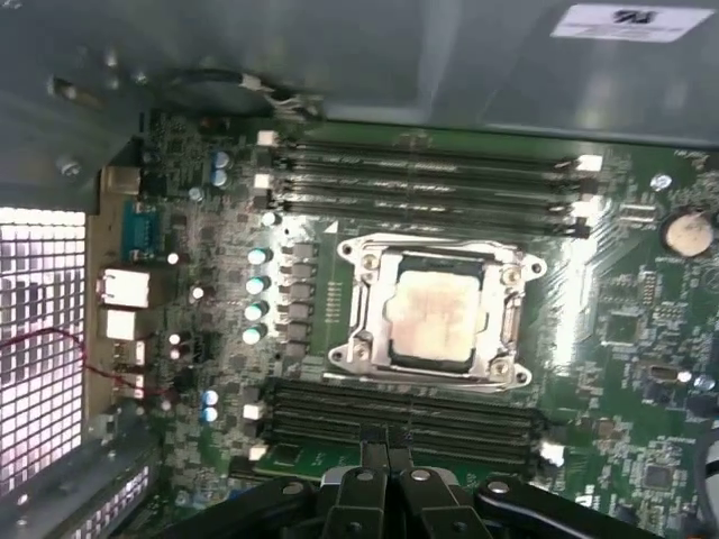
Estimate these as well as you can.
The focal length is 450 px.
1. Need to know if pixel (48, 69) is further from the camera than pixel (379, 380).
no
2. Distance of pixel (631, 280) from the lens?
21.8 cm
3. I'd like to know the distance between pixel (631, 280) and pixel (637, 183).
4.7 cm
